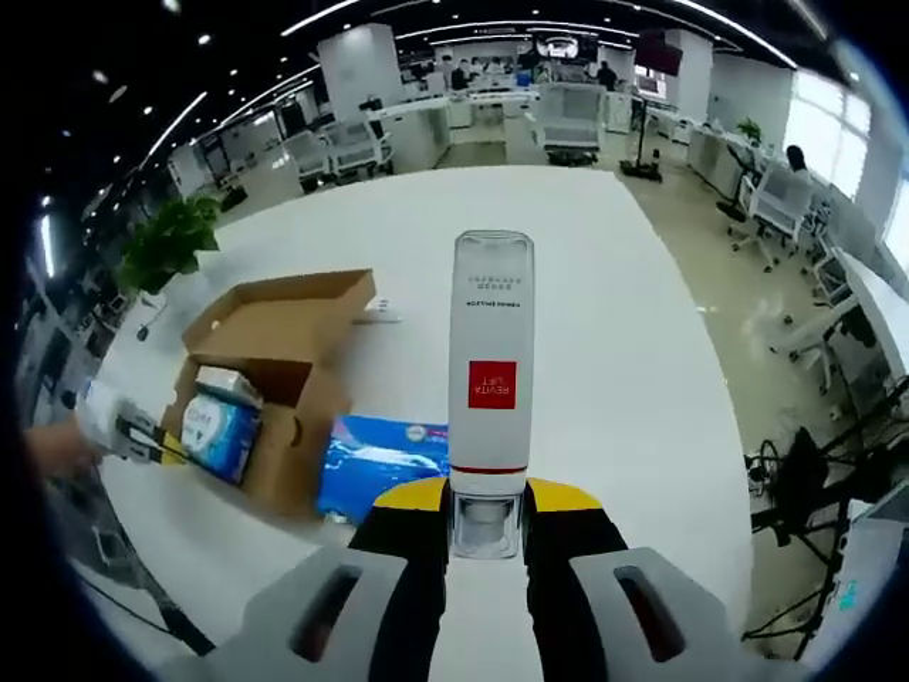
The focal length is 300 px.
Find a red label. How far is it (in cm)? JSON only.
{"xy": [490, 377], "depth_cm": 9.4}
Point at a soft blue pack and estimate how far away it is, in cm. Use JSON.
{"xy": [374, 455], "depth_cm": 22.8}
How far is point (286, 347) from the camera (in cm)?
29.5
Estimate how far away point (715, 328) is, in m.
1.35
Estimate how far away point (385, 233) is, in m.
0.58
